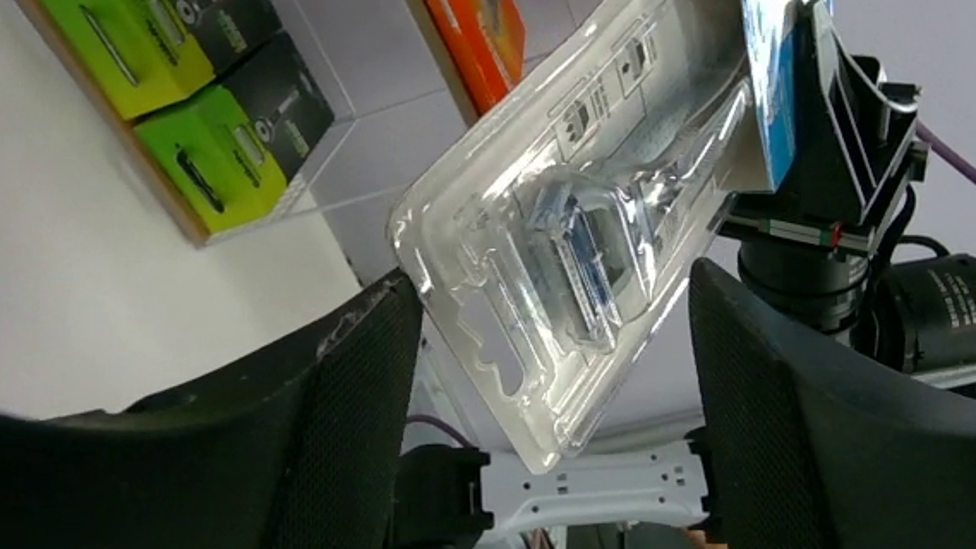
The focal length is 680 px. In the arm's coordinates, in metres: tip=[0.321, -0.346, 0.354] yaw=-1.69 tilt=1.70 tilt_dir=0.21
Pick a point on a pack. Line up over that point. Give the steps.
Pack: pixel (599, 223)
Spot straight below the gripper: (495, 291)
Error right in the picture: about 0.005 m
Error up in the picture: about 0.020 m
Picture right, in the arm's axes = (cos(yaw), sin(yaw)) = (cos(-1.69), sin(-1.69)) = (-0.119, -0.993)
Picture up, in the arm's axes = (-sin(yaw), cos(yaw)) = (0.993, -0.119)
Move = error right * picture right + error up * picture up = 0.005 * (-0.119, -0.993) + 0.020 * (0.993, -0.119) = (0.019, -0.007) m
New position = tip + move = (0.321, -0.346) + (0.019, -0.007) = (0.340, -0.353) m
Length of the move = sqrt(0.019^2 + (-0.007)^2) = 0.02025 m
Lined up before the move (within 0.02 m)? 0.02025 >= 0.02, so no
